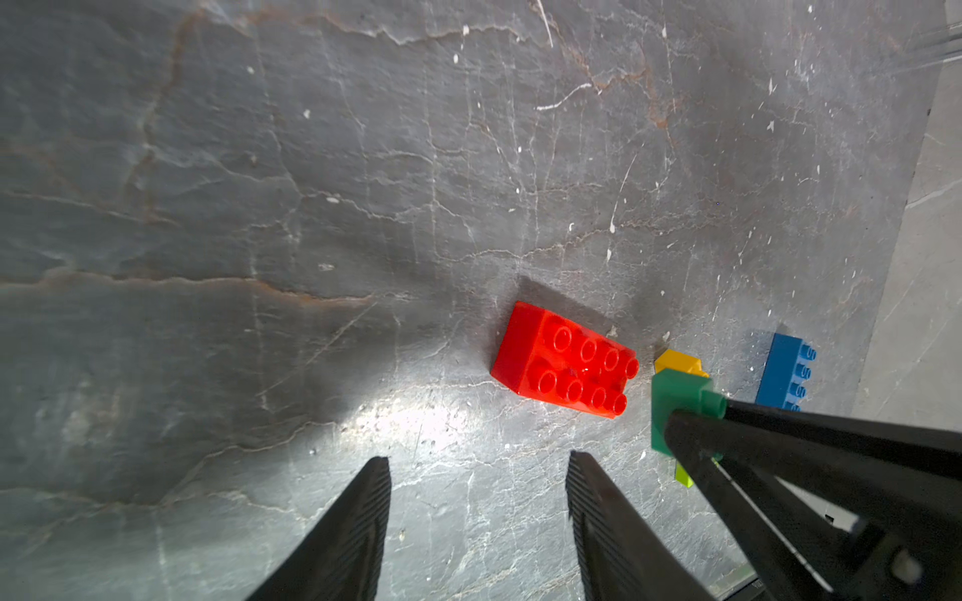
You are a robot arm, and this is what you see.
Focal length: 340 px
Figure out whether the blue brick lies left or right of the hand. -> Right
Distance from the jaw tips to the blue brick along the approach axis? -> 16 cm
